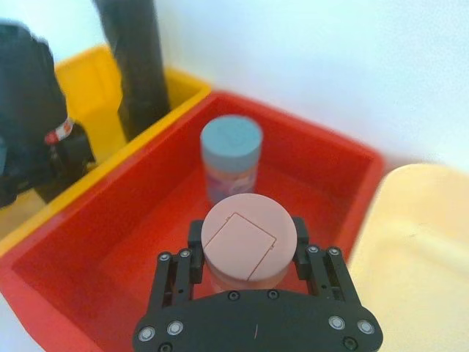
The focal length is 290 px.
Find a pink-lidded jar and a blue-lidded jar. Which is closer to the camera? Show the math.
Pink-lidded jar: at (249, 246), depth ≈ 15.1 cm
Blue-lidded jar: at (231, 157), depth ≈ 21.9 cm
Compare the depths: 15.1 < 21.9
Answer: pink-lidded jar
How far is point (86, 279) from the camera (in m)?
0.23
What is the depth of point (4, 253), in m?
0.17
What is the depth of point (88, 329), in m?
0.21
